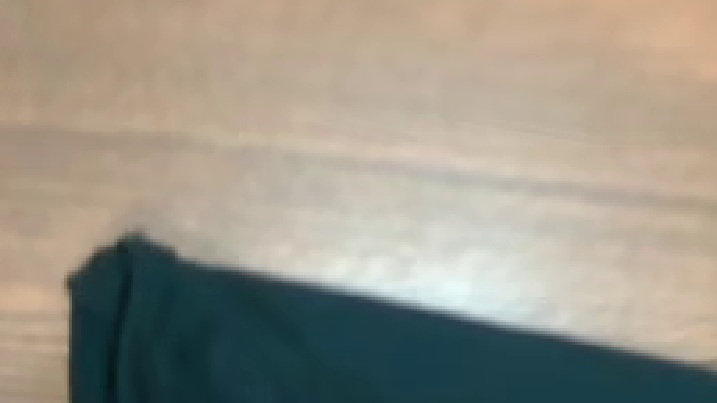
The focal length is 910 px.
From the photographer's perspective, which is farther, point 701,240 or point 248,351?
point 701,240

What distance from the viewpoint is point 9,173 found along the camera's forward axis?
48.4cm

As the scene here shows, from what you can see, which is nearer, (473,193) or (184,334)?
(184,334)

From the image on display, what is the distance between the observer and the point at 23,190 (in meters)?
0.48

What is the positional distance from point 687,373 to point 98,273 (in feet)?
1.07

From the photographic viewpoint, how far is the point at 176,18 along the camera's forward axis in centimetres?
52.2

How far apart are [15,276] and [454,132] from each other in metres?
0.25

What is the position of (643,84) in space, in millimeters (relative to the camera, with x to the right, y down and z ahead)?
(176, -72, 554)

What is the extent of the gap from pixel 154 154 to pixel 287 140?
0.07m

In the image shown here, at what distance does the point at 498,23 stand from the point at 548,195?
0.11 m

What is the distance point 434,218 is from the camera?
51.0cm

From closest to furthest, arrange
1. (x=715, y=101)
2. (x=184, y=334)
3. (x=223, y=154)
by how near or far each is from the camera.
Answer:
(x=184, y=334) → (x=223, y=154) → (x=715, y=101)

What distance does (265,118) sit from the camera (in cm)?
51.2

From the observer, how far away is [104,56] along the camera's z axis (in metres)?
0.51

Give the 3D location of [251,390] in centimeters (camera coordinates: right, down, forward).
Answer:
(-5.4, 9.6, 45.7)

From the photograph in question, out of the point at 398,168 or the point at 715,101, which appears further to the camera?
the point at 715,101

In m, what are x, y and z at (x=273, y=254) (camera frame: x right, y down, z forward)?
(-0.045, 0.029, 0.491)

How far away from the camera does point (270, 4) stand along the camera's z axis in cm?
53.2

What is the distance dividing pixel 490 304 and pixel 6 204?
262 mm

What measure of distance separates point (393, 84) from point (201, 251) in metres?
0.15

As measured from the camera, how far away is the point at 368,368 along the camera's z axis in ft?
1.56

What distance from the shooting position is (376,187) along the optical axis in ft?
1.67

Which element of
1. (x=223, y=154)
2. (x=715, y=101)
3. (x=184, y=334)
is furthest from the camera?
(x=715, y=101)
